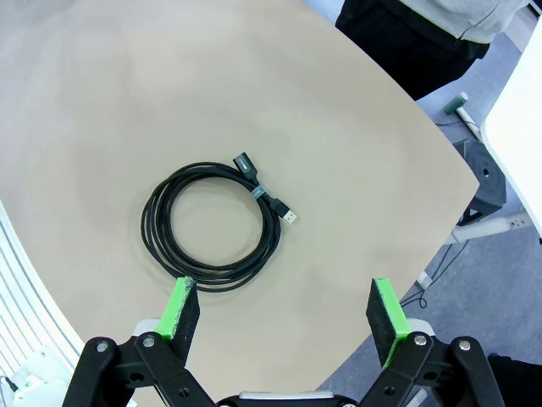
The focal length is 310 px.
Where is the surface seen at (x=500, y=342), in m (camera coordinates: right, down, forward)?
(1.302, 0.753, 1.277)

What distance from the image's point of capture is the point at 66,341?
0.429 m

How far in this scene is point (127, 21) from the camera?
0.414 metres

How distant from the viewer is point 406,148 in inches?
16.73

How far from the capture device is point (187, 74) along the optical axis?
0.404m

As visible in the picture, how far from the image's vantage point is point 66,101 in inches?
14.65

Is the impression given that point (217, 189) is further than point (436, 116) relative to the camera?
No

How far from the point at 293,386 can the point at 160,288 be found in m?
0.201

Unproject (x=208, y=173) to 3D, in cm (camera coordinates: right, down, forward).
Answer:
(-7.6, -4.4, 36.3)

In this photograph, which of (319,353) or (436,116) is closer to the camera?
(319,353)

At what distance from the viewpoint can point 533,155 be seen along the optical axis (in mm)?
493

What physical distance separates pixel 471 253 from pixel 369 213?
1.335 metres

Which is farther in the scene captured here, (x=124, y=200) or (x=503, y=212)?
(x=503, y=212)

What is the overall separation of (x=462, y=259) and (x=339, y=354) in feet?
4.355

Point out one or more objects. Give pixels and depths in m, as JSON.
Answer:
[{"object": "tied coil", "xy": [212, 224], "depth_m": 0.365}]

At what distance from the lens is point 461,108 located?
151.9cm

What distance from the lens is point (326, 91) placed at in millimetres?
426

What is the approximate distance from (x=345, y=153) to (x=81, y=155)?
14.29 inches
